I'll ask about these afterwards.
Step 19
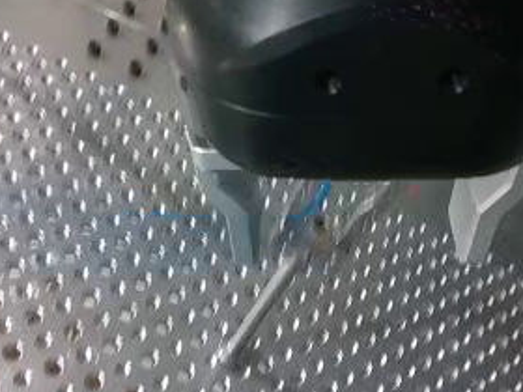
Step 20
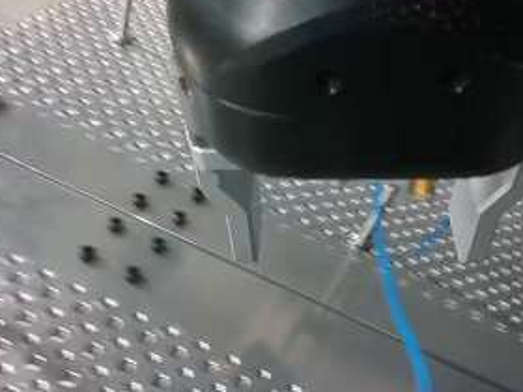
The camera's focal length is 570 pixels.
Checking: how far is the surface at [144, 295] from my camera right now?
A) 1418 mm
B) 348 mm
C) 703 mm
B)

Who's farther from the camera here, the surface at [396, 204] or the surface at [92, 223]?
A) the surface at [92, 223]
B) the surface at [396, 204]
B)

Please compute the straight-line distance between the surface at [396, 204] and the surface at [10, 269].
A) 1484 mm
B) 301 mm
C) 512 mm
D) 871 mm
B)

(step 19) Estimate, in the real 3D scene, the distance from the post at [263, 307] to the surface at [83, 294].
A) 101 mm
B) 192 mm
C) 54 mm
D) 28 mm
A)

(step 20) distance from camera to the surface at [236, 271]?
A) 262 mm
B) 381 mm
B)

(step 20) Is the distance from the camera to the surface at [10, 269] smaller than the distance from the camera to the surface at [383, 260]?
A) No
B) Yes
B)

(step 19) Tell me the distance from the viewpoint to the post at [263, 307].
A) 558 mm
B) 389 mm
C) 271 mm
C)

